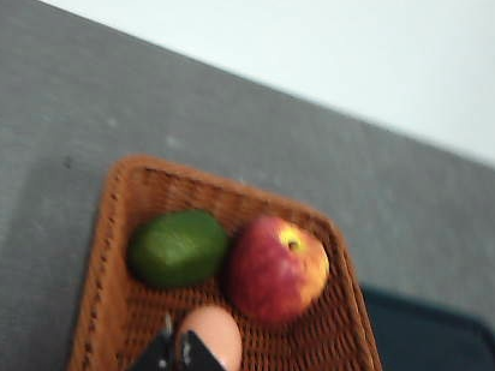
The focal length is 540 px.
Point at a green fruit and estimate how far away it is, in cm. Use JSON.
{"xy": [178, 249], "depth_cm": 37.3}
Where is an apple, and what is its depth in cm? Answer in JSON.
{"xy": [276, 275], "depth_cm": 37.3}
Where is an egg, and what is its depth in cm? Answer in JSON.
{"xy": [209, 321], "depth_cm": 35.2}
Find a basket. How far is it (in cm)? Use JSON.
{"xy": [316, 369], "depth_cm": 38.3}
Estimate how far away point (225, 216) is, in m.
0.45
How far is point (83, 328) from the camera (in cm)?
29.9
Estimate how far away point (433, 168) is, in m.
0.75
